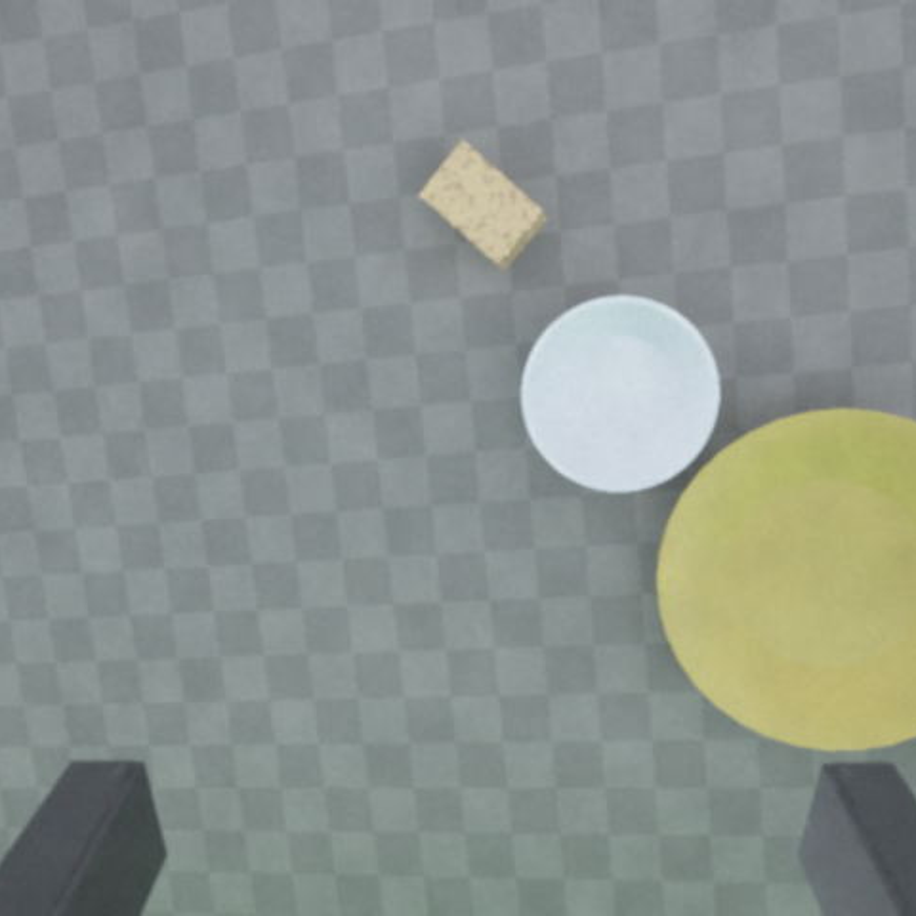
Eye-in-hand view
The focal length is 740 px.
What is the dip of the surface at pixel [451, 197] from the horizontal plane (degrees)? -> 0 deg
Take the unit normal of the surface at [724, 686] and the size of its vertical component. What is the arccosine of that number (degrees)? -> 27 deg
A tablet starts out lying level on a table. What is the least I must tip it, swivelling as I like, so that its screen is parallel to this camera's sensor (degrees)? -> 14 deg
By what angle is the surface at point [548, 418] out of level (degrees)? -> 50 deg
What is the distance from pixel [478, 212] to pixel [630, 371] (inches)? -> 4.8 inches
